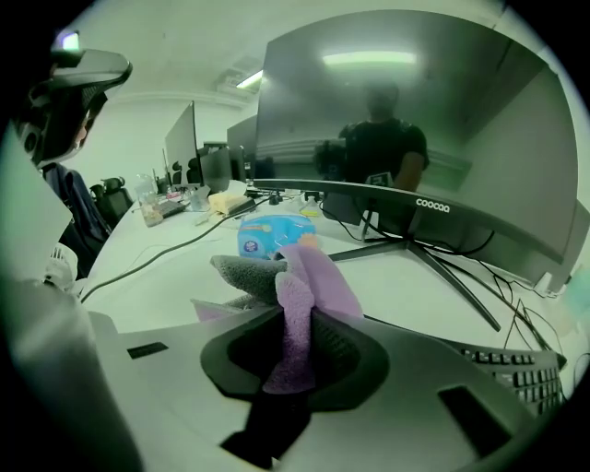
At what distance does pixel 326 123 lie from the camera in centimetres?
17.4

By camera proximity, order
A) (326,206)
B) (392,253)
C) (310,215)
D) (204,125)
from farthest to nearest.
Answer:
(204,125) > (310,215) > (326,206) > (392,253)

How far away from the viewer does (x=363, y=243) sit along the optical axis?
0.925 feet

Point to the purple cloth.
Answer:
(297, 294)

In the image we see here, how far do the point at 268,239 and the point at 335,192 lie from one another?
13.1cm

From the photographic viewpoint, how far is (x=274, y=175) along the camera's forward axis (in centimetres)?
25.4

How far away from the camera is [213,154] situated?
58.8 cm

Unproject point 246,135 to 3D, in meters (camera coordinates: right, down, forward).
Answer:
(-0.332, -0.642, 0.732)

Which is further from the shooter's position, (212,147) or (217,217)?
(212,147)

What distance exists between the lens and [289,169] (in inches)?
9.14

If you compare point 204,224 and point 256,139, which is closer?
point 256,139

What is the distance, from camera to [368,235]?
0.308 metres

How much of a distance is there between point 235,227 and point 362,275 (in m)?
0.340

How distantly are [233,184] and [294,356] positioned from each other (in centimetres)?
62.7

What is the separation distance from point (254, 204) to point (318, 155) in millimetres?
312

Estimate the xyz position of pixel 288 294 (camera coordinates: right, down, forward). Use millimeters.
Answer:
(-8, 40, 96)

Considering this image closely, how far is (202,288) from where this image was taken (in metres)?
0.177

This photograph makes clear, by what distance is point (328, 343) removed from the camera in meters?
0.073
